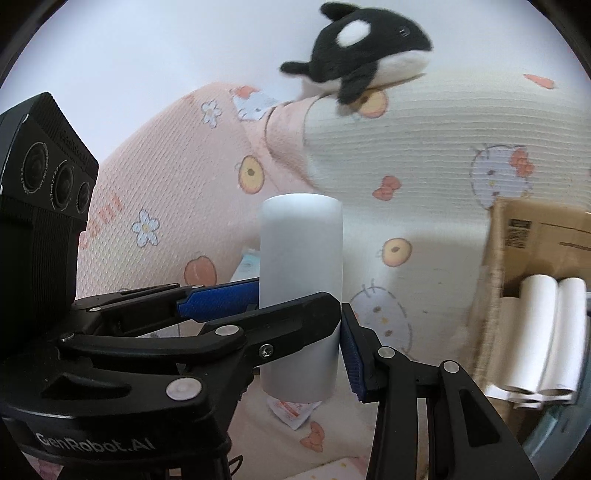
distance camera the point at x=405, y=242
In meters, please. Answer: about 0.377 m
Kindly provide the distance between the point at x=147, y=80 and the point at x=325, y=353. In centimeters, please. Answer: about 65.1 cm
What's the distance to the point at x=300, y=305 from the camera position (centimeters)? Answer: about 8.9 cm
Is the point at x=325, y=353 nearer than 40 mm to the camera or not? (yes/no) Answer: no
